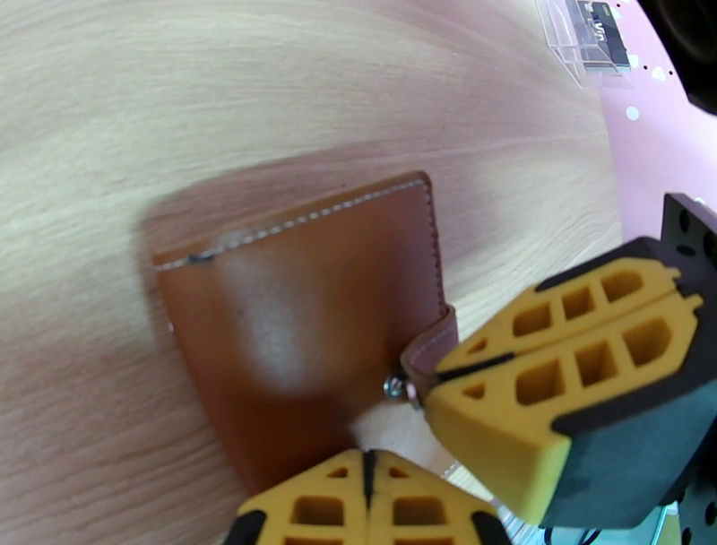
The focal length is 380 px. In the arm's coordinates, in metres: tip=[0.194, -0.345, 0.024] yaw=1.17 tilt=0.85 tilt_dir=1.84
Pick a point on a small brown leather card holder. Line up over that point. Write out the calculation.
Small brown leather card holder: at (297, 307)
Spot straight below the gripper: (372, 464)
Gap right in the picture: about -0.021 m
Gap up in the picture: about 0.042 m
Picture right, in the arm's axes = (cos(yaw), sin(yaw)) = (cos(1.17), sin(1.17)) = (0.390, 0.921)
Picture up, in the arm's axes = (-sin(yaw), cos(yaw)) = (-0.921, 0.390)
Move = gap right * picture right + gap up * picture up = -0.021 * (0.390, 0.921) + 0.042 * (-0.921, 0.390) = (-0.047, -0.003) m
Goal = tip + move = (0.194, -0.345) + (-0.047, -0.003) = (0.147, -0.348) m
Length of the move = sqrt((-0.047)^2 + (-0.003)^2) = 0.047 m
Lined up to begin with (within 0.02 m)? 0.047 >= 0.02, so no
